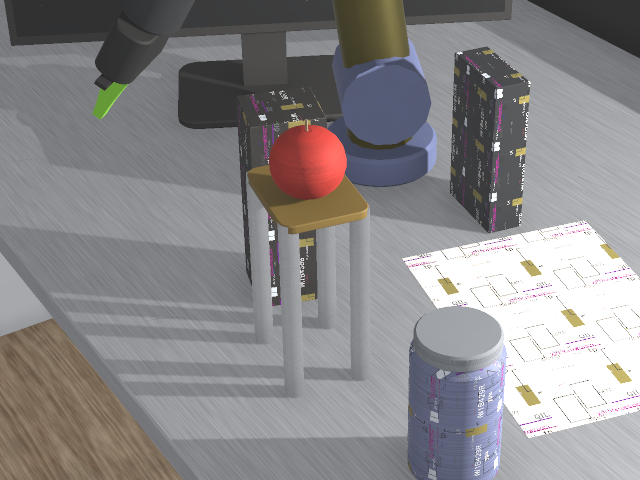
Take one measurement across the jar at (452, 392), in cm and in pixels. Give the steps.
Actual size ~ 7.5 cm
Edge pixels: (408, 392), (503, 394)
Size in the image = sqrt((503 - 408)**2 + (394 - 392)**2) = 95 px
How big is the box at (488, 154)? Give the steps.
Actual size ~ 18.7 cm
Edge pixels: (486, 230), (492, 51)
Size in the image = sqrt((492 - 486)**2 + (230 - 51)**2) = 179 px
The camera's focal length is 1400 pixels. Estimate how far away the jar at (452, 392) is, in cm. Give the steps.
Depth = focal length * actual size / size in the image = 1400 * 7.5 / 95 = 110.5 cm
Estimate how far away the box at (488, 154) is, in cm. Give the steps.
Depth = focal length * actual size / size in the image = 1400 * 18.7 / 179 = 146.3 cm
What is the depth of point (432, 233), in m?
1.478
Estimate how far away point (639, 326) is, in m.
1.333
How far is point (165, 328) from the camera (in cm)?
134.6
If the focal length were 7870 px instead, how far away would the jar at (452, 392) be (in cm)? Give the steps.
Depth = focal length * actual size / size in the image = 7870 * 7.5 / 95 = 621.3 cm
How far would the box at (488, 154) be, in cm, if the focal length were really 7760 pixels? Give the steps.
Depth = focal length * actual size / size in the image = 7760 * 18.7 / 179 = 810.7 cm
